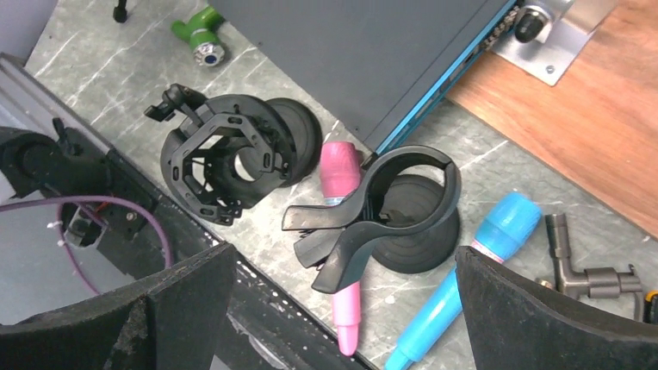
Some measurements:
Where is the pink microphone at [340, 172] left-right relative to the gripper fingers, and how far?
Left by 14 mm

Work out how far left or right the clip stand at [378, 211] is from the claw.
Right by 17 mm

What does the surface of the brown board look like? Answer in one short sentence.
It has a wood grain pattern.

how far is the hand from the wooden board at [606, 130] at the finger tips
~340 mm

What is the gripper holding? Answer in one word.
Nothing

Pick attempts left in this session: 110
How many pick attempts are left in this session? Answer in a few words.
110 pick attempts

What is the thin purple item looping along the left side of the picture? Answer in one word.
Cable

